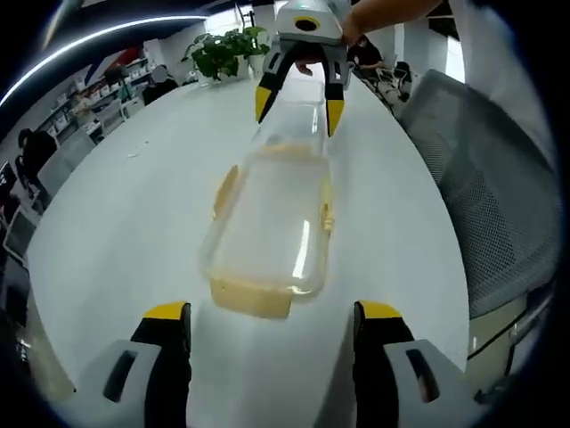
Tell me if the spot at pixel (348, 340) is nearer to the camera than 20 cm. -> Yes
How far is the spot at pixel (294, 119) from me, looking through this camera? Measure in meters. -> Roughly 0.331 m from the viewpoint.
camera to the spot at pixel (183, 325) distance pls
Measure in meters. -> The depth is 0.075 m.
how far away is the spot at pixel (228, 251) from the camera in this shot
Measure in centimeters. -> Roughly 16.4 cm.
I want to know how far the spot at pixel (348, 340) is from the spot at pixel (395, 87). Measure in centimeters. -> Roughly 400.7 cm.
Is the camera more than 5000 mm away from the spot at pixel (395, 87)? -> No
